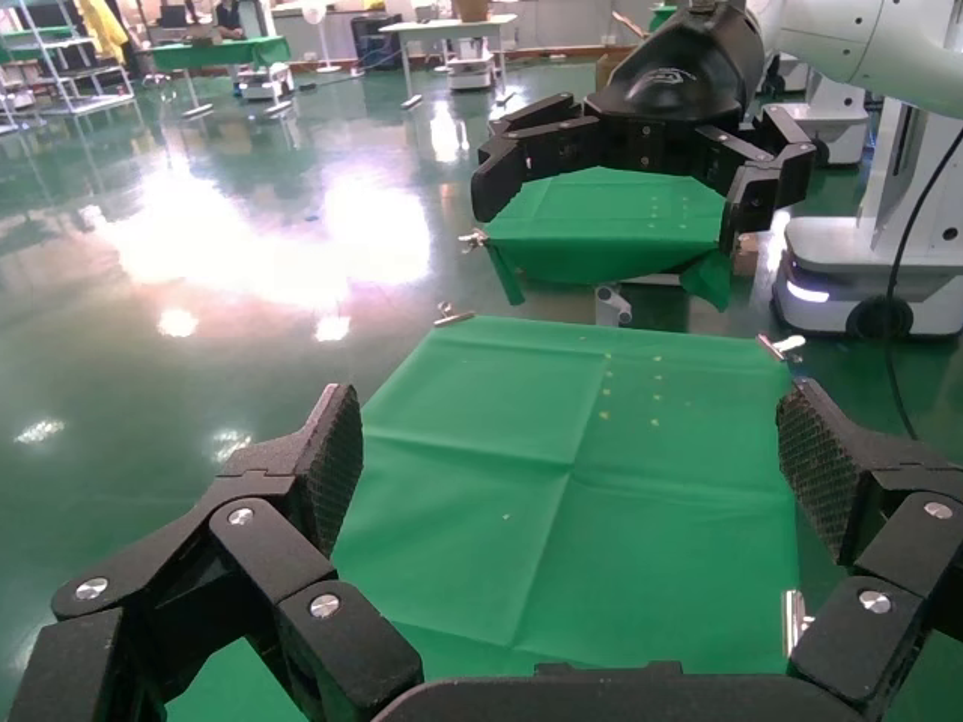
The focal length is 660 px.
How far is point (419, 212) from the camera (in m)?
3.969
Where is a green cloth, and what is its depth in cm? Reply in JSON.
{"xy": [258, 51], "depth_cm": 697.6}
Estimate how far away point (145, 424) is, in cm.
225.6
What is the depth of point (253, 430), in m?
2.223
